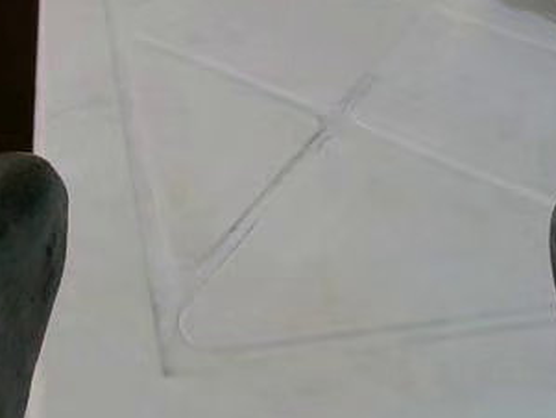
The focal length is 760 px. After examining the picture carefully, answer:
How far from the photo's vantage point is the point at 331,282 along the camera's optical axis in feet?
0.617

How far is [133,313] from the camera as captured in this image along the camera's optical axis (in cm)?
17.5

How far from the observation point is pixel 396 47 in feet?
0.985

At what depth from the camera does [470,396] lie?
0.529 ft

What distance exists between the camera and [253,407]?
0.155 metres

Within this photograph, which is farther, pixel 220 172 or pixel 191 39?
pixel 191 39

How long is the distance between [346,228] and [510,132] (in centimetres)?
8.1

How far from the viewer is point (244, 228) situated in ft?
0.664

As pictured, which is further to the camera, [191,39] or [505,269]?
[191,39]

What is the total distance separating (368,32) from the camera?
1.019ft

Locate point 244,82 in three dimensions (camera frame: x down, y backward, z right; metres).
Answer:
(-0.046, -0.268, -0.012)

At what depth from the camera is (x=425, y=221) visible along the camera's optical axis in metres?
0.211

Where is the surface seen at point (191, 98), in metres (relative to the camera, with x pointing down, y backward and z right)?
(-0.038, -0.257, -0.030)

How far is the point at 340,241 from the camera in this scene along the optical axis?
0.201 metres

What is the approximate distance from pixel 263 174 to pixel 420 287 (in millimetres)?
60

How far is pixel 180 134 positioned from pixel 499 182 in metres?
0.100

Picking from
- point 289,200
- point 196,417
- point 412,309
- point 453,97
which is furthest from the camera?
point 453,97

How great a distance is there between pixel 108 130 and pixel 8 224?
0.530ft

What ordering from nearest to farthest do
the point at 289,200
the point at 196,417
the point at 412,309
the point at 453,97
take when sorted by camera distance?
the point at 196,417
the point at 412,309
the point at 289,200
the point at 453,97

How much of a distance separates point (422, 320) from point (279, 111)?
10.0cm

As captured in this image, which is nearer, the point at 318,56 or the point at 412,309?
the point at 412,309

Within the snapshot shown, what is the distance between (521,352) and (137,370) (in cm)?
8.6

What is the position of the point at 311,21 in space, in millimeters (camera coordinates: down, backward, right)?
(-80, -316, 14)
